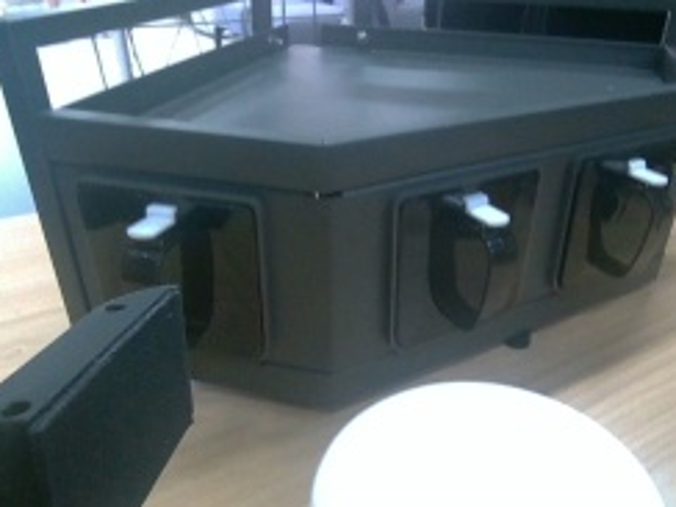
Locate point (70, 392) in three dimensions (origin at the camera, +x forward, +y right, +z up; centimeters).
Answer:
(7.0, -3.0, -1.6)

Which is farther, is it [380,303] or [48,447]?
[380,303]

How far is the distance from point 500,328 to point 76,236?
167mm

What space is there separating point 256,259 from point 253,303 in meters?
0.018

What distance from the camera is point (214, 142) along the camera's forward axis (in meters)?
0.181

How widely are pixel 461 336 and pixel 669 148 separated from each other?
4.66 inches

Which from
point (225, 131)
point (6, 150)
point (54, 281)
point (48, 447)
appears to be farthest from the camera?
point (6, 150)

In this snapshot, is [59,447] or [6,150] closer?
[59,447]

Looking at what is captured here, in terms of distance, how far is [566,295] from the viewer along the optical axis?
0.889ft

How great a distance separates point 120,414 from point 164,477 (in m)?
0.142

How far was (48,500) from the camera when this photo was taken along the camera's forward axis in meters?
0.065

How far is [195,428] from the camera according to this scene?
22.6cm

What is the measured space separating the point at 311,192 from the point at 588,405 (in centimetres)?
13.9

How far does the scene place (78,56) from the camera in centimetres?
338.9

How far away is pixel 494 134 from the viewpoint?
0.199 metres

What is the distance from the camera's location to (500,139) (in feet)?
0.661

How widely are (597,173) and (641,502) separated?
0.601 ft

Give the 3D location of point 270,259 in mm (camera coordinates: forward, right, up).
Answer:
(194, -21, -2)

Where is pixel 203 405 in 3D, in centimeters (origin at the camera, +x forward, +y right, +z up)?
(23.7, -5.2, -5.9)

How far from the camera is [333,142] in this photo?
0.567ft

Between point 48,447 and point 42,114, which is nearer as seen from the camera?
point 48,447

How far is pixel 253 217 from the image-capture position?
186 mm

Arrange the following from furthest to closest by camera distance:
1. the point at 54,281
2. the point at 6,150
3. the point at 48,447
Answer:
the point at 6,150, the point at 54,281, the point at 48,447
